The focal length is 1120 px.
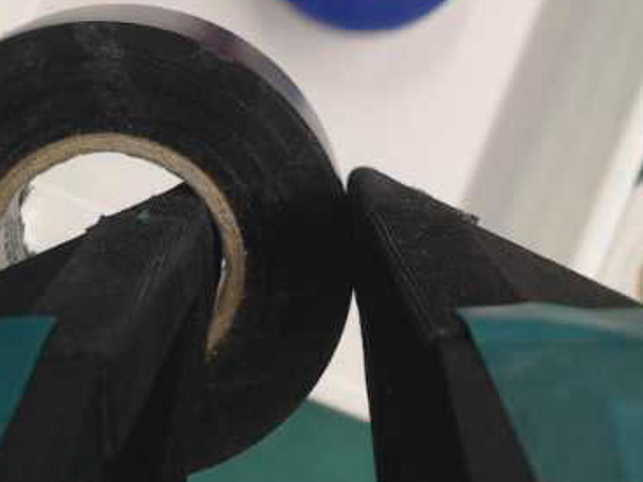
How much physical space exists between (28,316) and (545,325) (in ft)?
0.155

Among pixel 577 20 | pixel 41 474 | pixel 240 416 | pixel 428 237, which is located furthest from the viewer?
pixel 577 20

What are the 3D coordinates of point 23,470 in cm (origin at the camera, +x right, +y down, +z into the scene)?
(-2.1, 1.6, 7.8)

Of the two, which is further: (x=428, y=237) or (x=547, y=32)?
(x=547, y=32)

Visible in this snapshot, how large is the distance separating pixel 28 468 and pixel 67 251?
48 mm

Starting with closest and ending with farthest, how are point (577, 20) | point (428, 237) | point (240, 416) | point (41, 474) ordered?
point (41, 474), point (428, 237), point (240, 416), point (577, 20)

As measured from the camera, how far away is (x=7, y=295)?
0.352 ft

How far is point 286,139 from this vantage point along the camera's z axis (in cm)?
14.5

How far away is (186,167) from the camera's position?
0.477 feet

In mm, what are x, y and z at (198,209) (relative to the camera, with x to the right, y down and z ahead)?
(-16, -4, 144)

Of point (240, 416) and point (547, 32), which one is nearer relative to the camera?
point (240, 416)

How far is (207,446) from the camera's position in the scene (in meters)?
0.160

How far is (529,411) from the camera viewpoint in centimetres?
8.8

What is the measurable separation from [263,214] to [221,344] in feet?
0.065

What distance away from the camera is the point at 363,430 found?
15.26 inches

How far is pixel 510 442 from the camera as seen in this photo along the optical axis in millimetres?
82

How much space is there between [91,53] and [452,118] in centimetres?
25.2

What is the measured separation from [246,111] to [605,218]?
0.221 metres

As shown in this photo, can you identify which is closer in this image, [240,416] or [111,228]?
[111,228]

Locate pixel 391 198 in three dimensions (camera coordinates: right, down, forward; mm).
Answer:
(9, -6, 148)

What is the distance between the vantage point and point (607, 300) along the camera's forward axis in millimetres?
110

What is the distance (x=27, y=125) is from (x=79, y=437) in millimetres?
68

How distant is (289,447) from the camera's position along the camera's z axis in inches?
15.25
